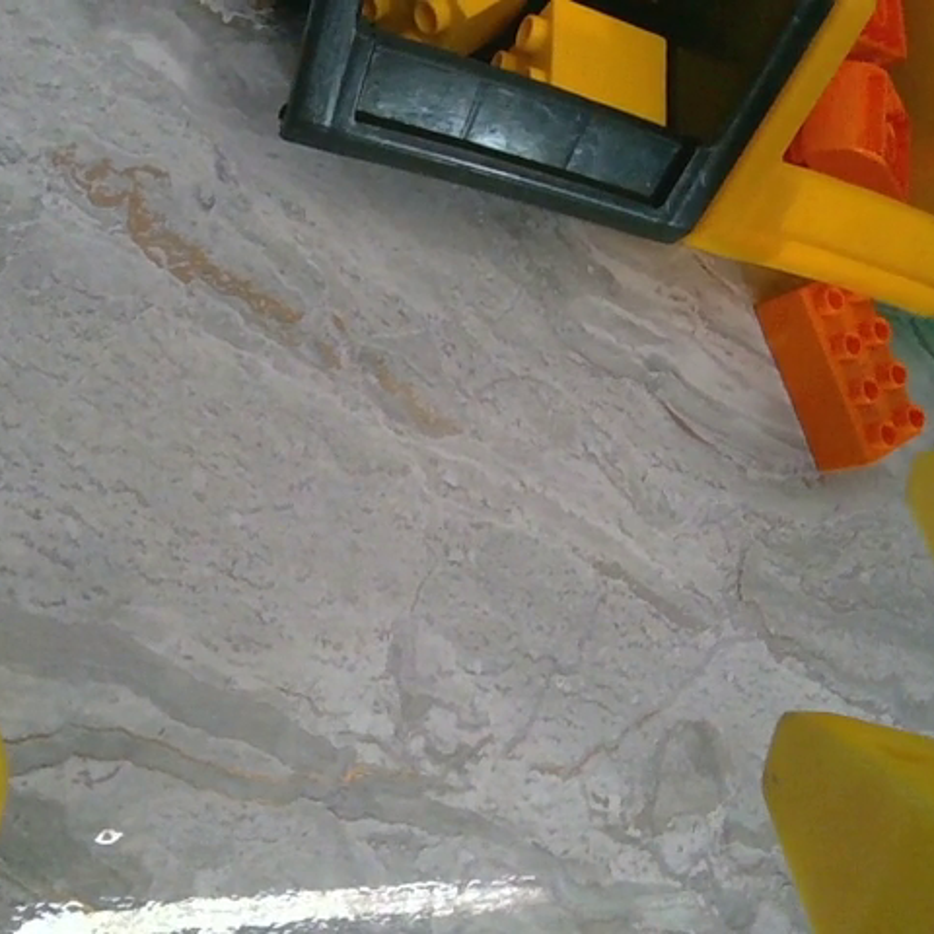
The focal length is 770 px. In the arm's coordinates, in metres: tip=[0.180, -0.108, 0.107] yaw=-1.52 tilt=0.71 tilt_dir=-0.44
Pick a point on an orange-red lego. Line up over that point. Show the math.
Orange-red lego: at (827, 339)
Going straight down, the gripper lands at: (228, 676)
Offset right in the picture ≈ 0.189 m
Offset up in the picture ≈ 0.103 m
Picture right, in the arm's axes = (cos(yaw), sin(yaw)) = (cos(-1.52), sin(-1.52)) = (0.051, -0.999)
Picture up, in the arm's axes = (-sin(yaw), cos(yaw)) = (0.999, 0.051)
Move = offset right × picture right + offset up × picture up = 0.189 × (0.051, -0.999) + 0.103 × (0.999, 0.051) = (0.113, -0.184) m
Goal = tip + move = (0.180, -0.108) + (0.113, -0.184) = (0.293, -0.292) m
Distance to move = √(0.113² + (-0.184)²) = 0.216 m
Already lined up (within 0.02 m)? 0.216 ≥ 0.02, so no
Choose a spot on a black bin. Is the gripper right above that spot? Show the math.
Black bin: at (388, 98)
Going straight down, the gripper lands at: (228, 676)
Offset right in the picture ≈ 0.025 m
Offset up in the picture ≈ 0.134 m
Picture right, in the arm's axes = (cos(yaw), sin(yaw)) = (cos(-1.52), sin(-1.52)) = (0.051, -0.999)
Picture up, in the arm's axes = (-sin(yaw), cos(yaw)) = (0.999, 0.051)
Move = offset right × picture right + offset up × picture up = 0.025 × (0.051, -0.999) + 0.134 × (0.999, 0.051) = (0.135, -0.018) m
Goal = tip + move = (0.180, -0.108) + (0.135, -0.018) = (0.315, -0.126) m
Distance to move = √(0.135² + (-0.018)²) = 0.136 m
Lined up (within 0.02 m)? 0.136 ≥ 0.02, so no
